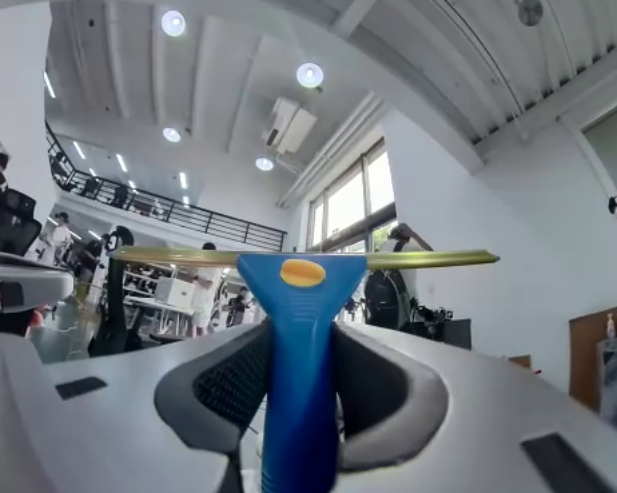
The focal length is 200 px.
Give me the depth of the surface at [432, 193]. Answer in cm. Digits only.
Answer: 246.5
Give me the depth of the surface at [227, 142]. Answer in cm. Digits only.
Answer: 625.3
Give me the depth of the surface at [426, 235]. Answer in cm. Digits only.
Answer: 245.8
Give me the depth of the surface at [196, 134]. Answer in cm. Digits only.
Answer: 585.2
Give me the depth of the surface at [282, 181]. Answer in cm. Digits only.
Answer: 745.0
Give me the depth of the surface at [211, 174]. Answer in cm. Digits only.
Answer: 633.4
